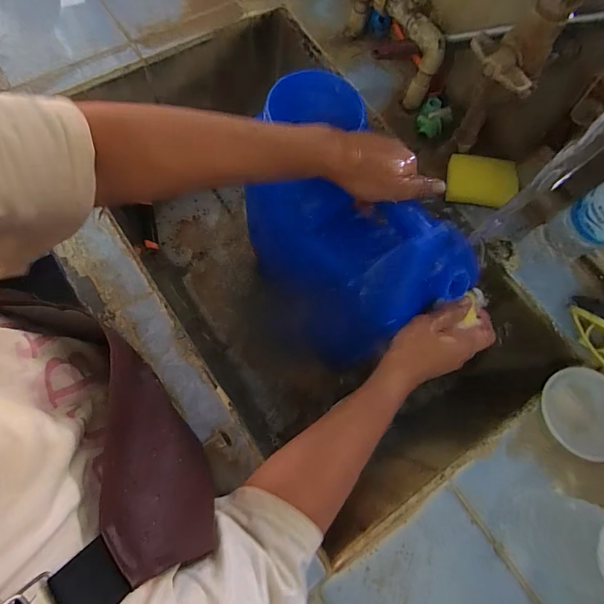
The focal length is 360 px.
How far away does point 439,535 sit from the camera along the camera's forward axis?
0.433 metres

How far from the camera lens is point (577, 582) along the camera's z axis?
0.350 meters

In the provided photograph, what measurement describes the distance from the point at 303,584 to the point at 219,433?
18.8cm

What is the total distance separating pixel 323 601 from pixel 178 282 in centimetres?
59.6

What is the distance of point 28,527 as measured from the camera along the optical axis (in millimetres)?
153

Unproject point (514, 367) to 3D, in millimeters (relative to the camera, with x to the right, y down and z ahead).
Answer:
(353, 111, 623)

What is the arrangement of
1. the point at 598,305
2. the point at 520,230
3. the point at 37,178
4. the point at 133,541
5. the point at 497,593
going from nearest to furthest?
the point at 133,541
the point at 37,178
the point at 497,593
the point at 598,305
the point at 520,230

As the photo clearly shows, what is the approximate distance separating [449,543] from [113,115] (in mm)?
554

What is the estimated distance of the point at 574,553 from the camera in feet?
1.187

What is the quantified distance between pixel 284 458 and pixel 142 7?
2.459 ft

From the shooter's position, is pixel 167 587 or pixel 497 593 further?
pixel 497 593

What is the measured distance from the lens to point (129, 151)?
0.880 ft

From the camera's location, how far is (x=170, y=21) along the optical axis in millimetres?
599

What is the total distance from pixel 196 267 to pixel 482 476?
626mm

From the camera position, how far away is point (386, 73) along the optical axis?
61.4 centimetres

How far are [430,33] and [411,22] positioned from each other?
0.111 feet

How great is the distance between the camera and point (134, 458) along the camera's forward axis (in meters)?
0.236

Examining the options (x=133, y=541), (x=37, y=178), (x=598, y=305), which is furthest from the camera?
(x=598, y=305)

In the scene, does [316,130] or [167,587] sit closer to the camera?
[167,587]

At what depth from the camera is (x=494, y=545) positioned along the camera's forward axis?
16.44 inches

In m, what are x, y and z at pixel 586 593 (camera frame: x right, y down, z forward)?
(0.260, 0.268, 0.343)

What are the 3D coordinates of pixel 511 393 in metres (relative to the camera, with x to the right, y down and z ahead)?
(0.340, 0.152, 0.610)

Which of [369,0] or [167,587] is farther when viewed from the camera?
[369,0]
